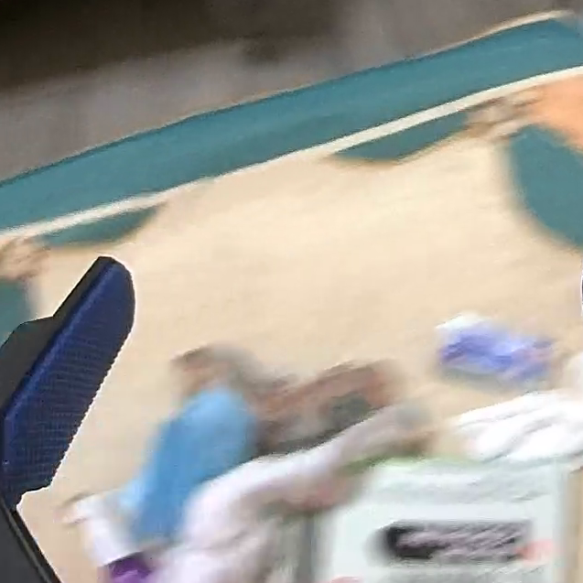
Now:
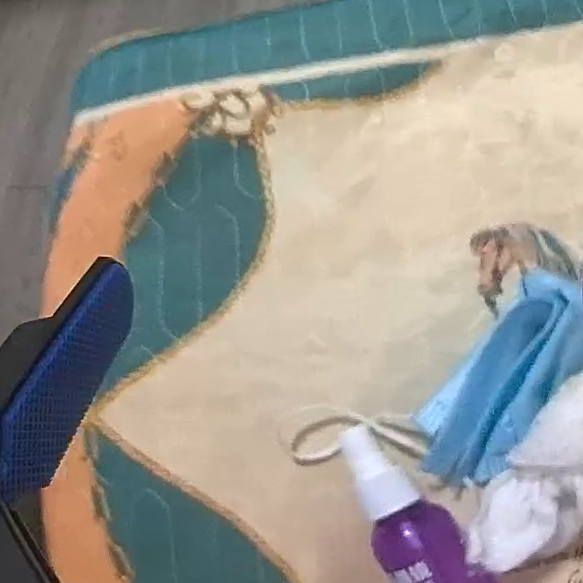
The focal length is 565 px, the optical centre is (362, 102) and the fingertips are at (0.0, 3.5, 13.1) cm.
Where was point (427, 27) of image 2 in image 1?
[156, 175]
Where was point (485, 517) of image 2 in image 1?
[162, 576]
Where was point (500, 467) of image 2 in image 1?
[167, 540]
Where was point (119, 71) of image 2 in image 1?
out of view
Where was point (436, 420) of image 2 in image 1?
[129, 503]
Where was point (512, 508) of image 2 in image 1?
[173, 570]
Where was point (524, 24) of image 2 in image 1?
[233, 164]
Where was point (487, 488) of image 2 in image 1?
[162, 555]
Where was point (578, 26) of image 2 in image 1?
[281, 160]
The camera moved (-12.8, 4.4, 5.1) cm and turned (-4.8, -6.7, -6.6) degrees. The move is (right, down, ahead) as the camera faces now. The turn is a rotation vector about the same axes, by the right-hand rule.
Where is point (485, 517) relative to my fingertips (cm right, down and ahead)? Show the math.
Same point in image 1: (162, 576)
Lens distortion: too large to triangulate
Depth by eye ≈ 14.2 cm
Right of the camera ≈ 4.0 cm
Down from the camera ≈ 13.3 cm
From the fingertips = (right, down, depth) − fingertips = (4.0, 13.3, 14.2) − (0.0, 3.5, 13.1) = (4.0, 9.8, 1.1) cm
Would the fingertips close on that exact spot? no
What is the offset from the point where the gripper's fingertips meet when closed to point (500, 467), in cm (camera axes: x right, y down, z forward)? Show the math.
Same point in image 1: (167, 540)
Lens distortion: too large to triangulate
Depth by eye ≈ 16.0 cm
Right of the camera ≈ 4.7 cm
Down from the camera ≈ 12.5 cm
From the fingertips = (right, down, depth) − fingertips = (4.7, 12.5, 16.0) − (0.0, 3.5, 13.1) = (4.7, 9.0, 2.9) cm
Would the fingertips close on that exact spot? no
